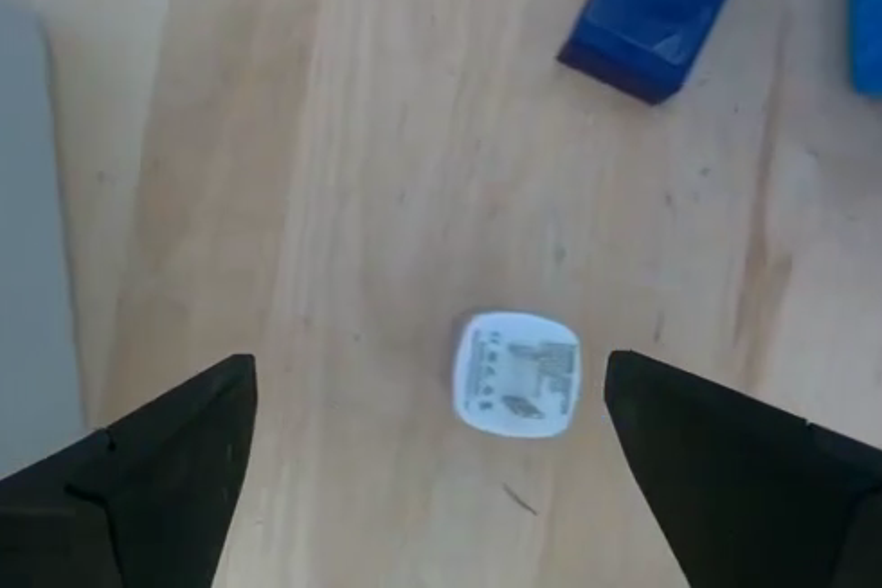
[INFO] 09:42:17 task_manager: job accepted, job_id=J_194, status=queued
> Gripper-to-small white square plug at 519,373 alignment offset, please. (Unit: inches) Roughly is fine.
Shift it 1 inch right and 1 inch down.
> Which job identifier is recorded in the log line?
The recorded job identifier is J_194.
> What is the projected distance from the fingertips to the small white square plug at 519,373 along the approach direction (inches)? Roughly is fine.
Around 1 inch forward.
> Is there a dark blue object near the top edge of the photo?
Yes, a dark blue object is visible near the top edge.
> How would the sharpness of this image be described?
The image is somewhat soft, and the fine print in it is not legible.
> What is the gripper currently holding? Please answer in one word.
Nothing
